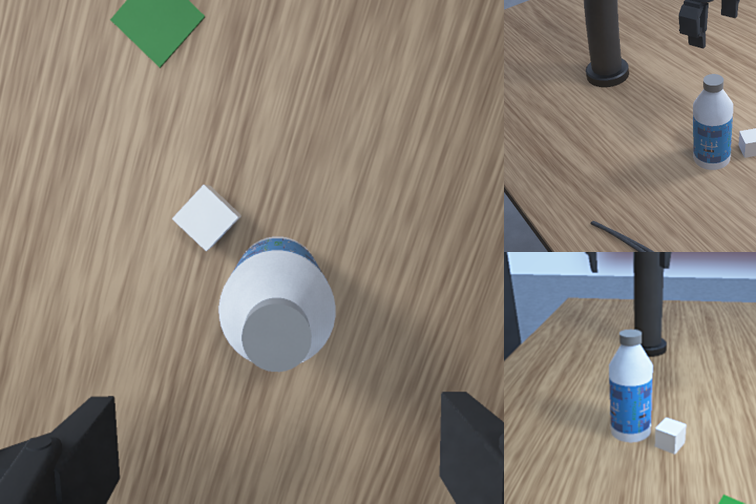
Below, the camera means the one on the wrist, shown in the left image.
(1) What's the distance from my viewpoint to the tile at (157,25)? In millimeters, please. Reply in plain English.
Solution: The estimated depth of the tile at (157,25) from the camera is 344 mm.
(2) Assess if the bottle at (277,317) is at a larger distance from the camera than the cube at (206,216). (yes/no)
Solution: no
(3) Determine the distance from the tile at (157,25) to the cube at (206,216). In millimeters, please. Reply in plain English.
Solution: From the tile at (157,25) to the cube at (206,216) it is 144 mm.
